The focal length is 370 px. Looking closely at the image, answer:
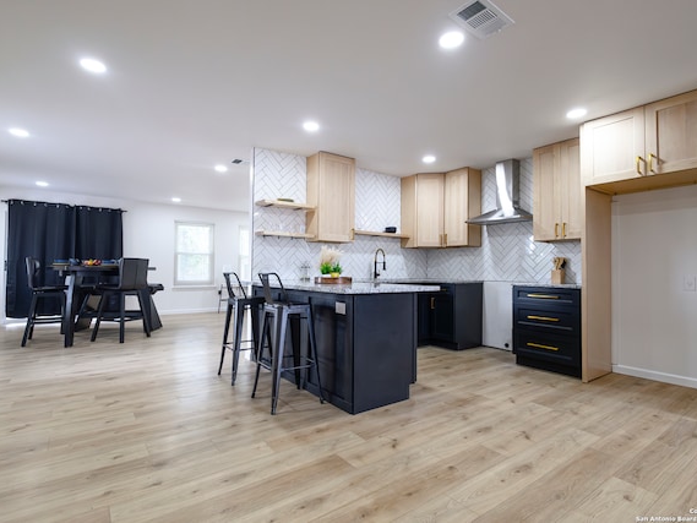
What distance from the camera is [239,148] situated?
450 cm

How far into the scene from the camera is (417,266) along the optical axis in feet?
19.7

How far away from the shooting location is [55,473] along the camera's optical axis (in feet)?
6.32

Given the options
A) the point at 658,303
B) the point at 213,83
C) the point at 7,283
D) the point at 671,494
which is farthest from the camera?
the point at 7,283

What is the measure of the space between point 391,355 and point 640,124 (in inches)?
114

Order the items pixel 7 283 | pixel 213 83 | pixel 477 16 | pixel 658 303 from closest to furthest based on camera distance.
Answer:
pixel 477 16 < pixel 213 83 < pixel 658 303 < pixel 7 283

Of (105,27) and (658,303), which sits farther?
(658,303)

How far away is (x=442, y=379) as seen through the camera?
363 centimetres

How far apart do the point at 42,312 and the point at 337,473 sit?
23.9 feet

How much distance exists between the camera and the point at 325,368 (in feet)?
9.95

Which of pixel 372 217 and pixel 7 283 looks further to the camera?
pixel 7 283

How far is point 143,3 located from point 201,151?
2.69m

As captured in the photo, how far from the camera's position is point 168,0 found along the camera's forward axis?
202 centimetres

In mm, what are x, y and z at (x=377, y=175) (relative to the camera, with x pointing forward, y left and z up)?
(5562, -441, 1288)

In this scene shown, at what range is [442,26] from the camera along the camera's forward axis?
7.27 ft

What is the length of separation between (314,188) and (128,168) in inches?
118

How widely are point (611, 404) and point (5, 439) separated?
14.0ft

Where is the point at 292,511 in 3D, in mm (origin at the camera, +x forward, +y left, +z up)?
(1621, 247, -1093)

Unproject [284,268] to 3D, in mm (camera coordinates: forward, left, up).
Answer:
(4615, 794, -91)

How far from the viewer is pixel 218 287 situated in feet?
30.0

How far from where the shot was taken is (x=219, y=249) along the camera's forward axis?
30.0 feet

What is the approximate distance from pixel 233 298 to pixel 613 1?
3.48m

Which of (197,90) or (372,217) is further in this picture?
(372,217)
